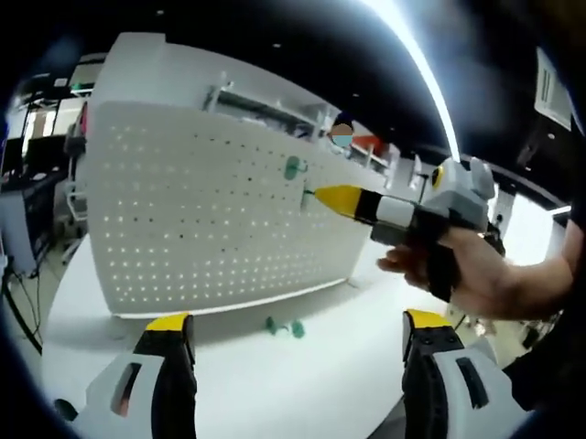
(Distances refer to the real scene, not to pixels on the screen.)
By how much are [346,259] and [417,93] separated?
327.5 cm

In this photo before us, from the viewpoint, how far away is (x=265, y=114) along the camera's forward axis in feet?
8.254

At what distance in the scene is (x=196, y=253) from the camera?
297 mm

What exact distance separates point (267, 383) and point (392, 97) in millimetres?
3786

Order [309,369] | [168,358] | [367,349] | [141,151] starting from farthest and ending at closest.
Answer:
[367,349]
[309,369]
[141,151]
[168,358]

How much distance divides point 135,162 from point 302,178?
29.8cm

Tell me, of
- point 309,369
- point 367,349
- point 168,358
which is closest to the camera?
point 168,358

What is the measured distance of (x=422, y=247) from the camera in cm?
15.8

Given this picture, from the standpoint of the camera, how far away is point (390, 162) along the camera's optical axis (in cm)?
457.3

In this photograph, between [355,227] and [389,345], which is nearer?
[389,345]

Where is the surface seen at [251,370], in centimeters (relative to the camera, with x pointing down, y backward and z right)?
(24.7, -25.3, -7.6)

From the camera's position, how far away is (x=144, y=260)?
24.0 cm

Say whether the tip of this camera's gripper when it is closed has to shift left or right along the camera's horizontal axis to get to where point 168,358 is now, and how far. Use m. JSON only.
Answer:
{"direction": "left", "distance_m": 0.051}

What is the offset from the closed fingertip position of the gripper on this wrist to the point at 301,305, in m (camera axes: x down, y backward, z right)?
(0.158, -0.348, 0.016)

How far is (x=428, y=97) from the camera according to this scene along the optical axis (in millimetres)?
2128

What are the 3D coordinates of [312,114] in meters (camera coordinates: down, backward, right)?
(-1.761, -2.783, 0.262)

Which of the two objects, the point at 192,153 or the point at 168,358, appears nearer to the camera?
the point at 168,358

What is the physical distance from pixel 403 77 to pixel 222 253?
10.499ft

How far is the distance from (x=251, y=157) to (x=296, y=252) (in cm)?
23.8

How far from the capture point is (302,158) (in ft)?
1.168

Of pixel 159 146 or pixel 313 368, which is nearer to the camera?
pixel 159 146

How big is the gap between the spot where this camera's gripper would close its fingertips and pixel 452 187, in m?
0.168

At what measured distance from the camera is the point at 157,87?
4.974 feet

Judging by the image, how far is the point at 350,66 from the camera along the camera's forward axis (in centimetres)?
205.8

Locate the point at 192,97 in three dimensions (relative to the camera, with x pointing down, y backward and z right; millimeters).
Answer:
(-1670, -1896, -1366)

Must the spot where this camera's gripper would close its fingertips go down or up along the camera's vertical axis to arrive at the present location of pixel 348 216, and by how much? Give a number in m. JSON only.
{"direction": "up", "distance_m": 0.058}

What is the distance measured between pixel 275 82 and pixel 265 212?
3061 mm
